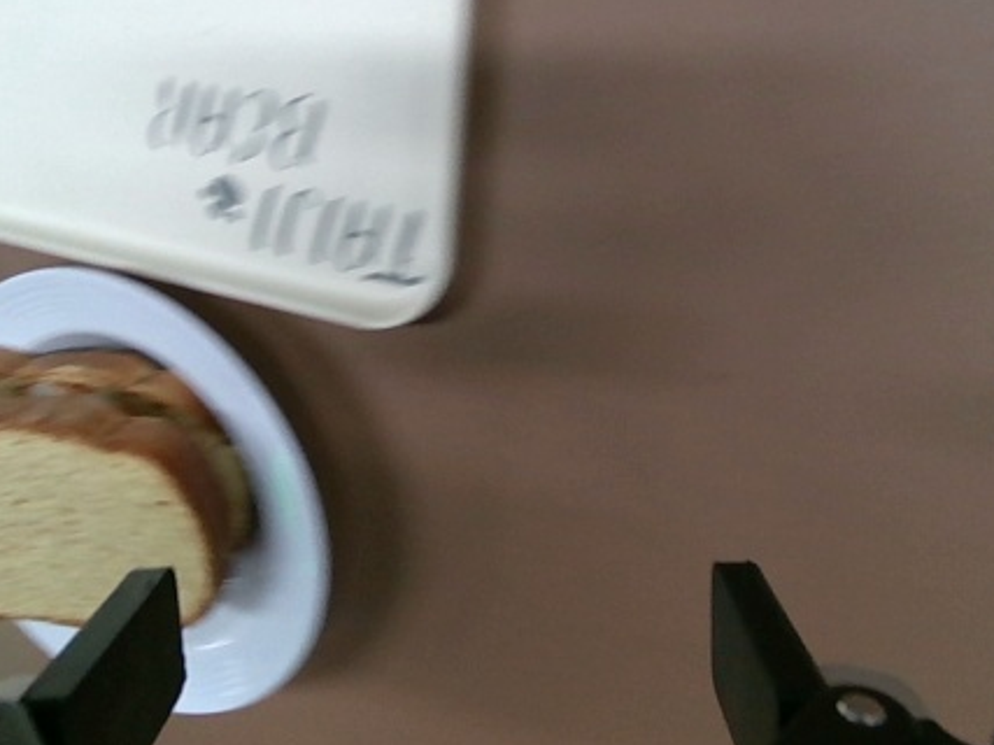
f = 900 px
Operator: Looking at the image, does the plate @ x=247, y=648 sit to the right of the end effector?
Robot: nope
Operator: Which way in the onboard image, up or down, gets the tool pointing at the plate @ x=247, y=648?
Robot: down
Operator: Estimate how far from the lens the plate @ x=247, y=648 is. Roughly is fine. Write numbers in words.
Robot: forty centimetres
